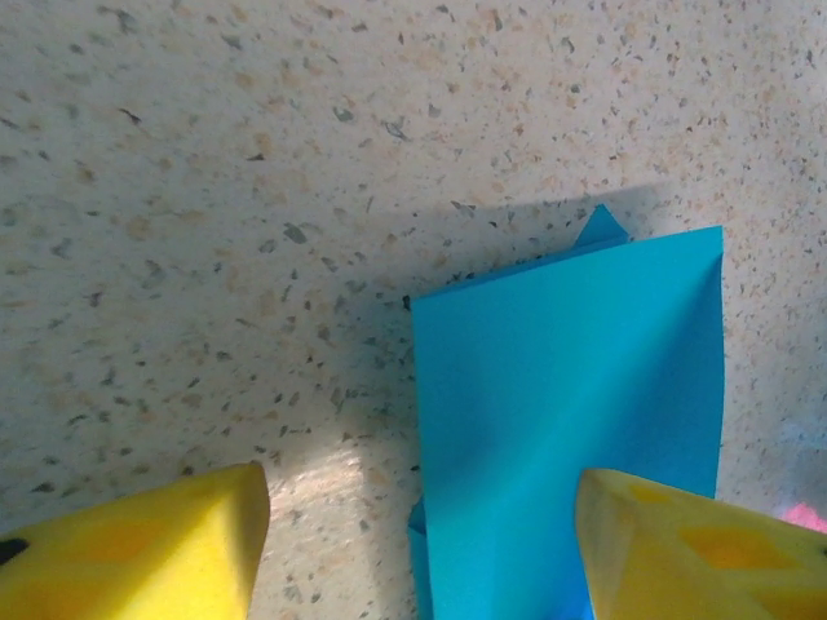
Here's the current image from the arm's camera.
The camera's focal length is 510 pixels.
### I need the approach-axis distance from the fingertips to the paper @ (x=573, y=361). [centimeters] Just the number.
4.1

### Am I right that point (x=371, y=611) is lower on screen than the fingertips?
yes

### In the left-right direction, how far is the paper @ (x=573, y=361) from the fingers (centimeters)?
3.8 to the right

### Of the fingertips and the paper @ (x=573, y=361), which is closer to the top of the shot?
the paper @ (x=573, y=361)

